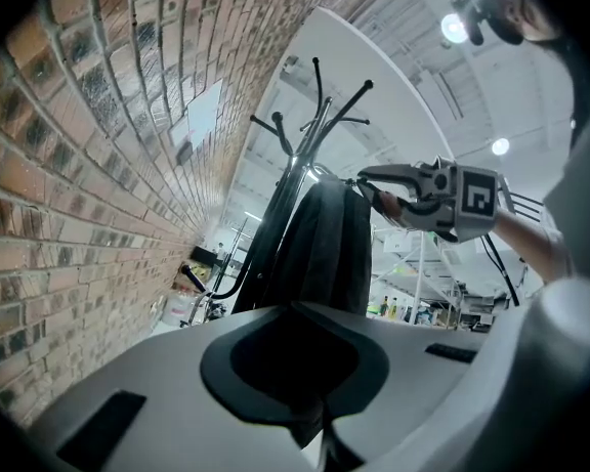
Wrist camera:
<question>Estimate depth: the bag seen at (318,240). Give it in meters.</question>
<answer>0.18</answer>
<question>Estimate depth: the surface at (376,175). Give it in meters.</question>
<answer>0.20</answer>
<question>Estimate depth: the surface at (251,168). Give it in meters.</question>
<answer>2.90</answer>
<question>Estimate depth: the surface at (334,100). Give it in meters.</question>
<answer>1.31</answer>
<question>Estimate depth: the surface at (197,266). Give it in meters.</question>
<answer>1.75</answer>
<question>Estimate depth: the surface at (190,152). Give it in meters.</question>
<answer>0.55</answer>
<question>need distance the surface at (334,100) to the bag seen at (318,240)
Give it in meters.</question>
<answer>1.89</answer>
